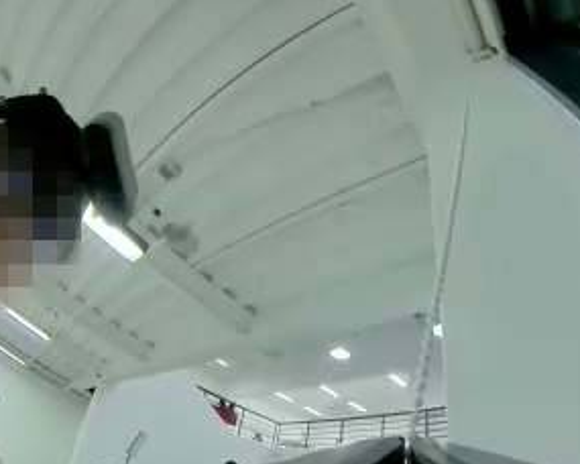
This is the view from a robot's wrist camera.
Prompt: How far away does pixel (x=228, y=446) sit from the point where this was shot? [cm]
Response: 490.0 cm

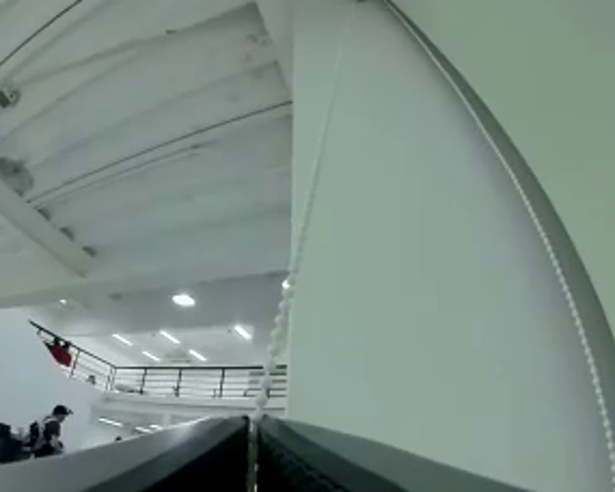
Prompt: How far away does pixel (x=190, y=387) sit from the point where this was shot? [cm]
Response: 550.1 cm

